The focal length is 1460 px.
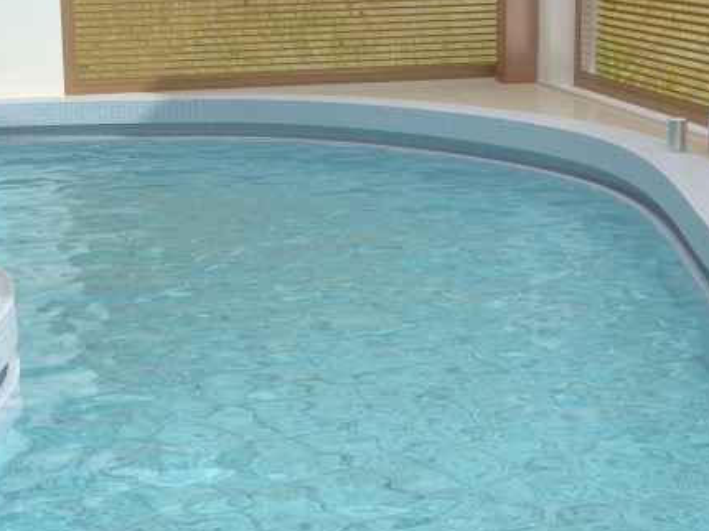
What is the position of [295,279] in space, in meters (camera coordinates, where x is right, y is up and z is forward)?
(-0.30, -0.07, 7.57)

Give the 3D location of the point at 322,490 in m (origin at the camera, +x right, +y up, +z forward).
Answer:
(-0.11, -0.74, 4.85)

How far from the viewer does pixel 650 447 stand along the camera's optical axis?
5261 mm

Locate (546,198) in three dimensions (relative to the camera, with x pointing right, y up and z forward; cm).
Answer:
(122, 43, 960)

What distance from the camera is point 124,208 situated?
9.40 meters

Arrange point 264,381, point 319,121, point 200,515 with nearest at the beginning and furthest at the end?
point 200,515
point 264,381
point 319,121

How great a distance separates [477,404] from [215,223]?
3589 millimetres

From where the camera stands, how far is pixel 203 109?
12.2 metres

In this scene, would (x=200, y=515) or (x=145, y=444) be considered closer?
(x=200, y=515)

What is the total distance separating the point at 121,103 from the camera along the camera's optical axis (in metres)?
12.2

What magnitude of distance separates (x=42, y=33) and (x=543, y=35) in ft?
14.8

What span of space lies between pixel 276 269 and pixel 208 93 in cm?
575

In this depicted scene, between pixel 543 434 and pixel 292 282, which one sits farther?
pixel 292 282

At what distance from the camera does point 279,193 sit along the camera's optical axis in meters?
9.85

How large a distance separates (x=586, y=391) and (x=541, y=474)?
2.96 feet

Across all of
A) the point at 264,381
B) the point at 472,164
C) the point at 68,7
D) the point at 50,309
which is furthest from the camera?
the point at 68,7

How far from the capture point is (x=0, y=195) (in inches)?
389

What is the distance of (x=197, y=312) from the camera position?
6.96 meters

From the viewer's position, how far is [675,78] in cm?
1808

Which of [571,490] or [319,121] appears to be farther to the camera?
[319,121]

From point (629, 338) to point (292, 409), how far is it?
1709 millimetres

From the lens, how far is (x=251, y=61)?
68.8 ft

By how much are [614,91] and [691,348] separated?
6296 millimetres
